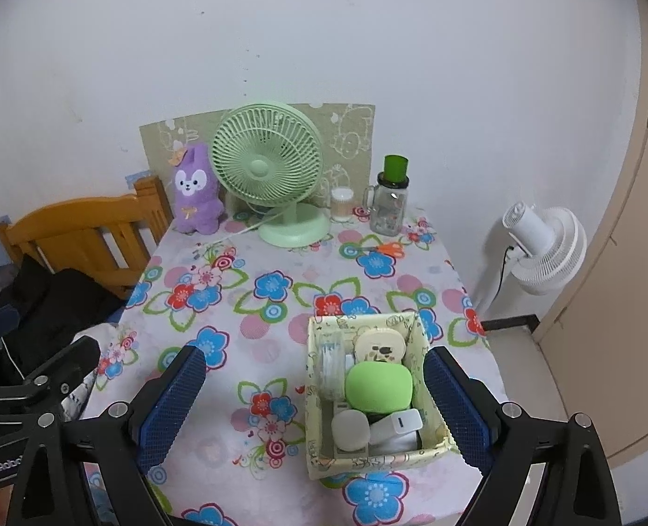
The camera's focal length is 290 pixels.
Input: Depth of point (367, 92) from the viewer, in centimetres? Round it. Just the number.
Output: 58
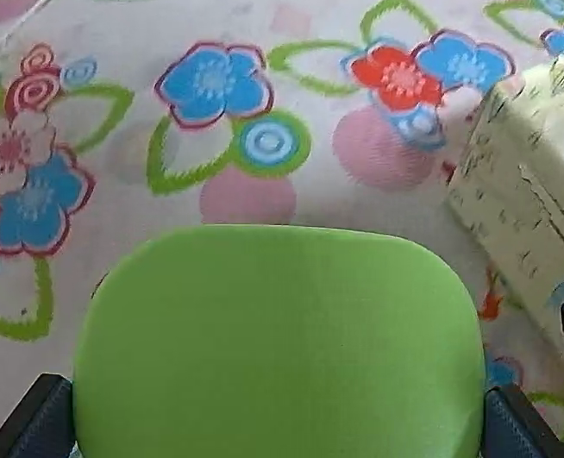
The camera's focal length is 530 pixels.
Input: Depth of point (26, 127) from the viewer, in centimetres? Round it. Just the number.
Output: 34
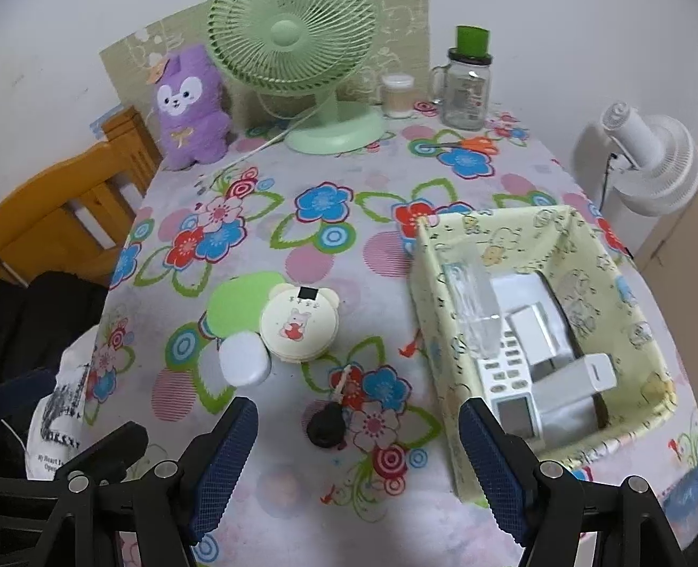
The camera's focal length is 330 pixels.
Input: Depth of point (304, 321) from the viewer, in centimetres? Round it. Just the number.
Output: 30
